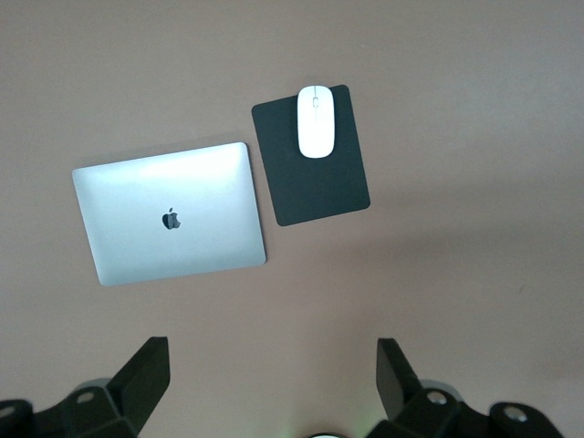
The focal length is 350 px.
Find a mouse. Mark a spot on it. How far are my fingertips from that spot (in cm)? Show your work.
Where the fingertips would meet: at (272, 356), depth ≈ 16.4 cm
Mouse: at (315, 98), depth ≈ 55.6 cm
Forward = object depth - fingertip depth = 55.6 - 16.4 = 39.2 cm
Right of the fingertips ≈ 4.2 cm
Down from the fingertips ≈ -25.9 cm
Straight-line distance = sqrt(forward^2 + right^2 + down^2) = sqrt(39.2^2 + 4.2^2 + (-25.9)^2) = 47.2 cm
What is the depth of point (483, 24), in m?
0.559
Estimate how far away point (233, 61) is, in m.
0.575
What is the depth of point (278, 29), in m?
0.565
